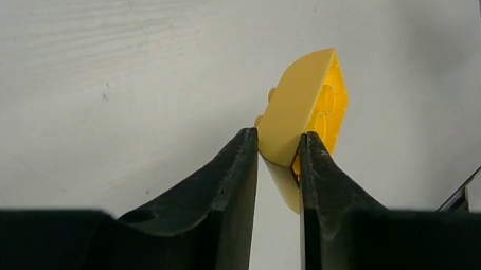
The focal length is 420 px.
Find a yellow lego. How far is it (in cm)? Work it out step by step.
Location: (308, 102)
Endpoints: (268, 95), (335, 144)
Span in pixels = √((335 − 268)² + (144 − 95)²) = 83 px
Physical span ≈ 3.3 cm
Distance from the camera = focal length × physical span ÷ span in pixels = 420 × 3.3 ÷ 83 = 16.7 cm
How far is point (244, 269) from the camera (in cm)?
12.9
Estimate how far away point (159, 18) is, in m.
0.276
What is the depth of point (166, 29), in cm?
27.9
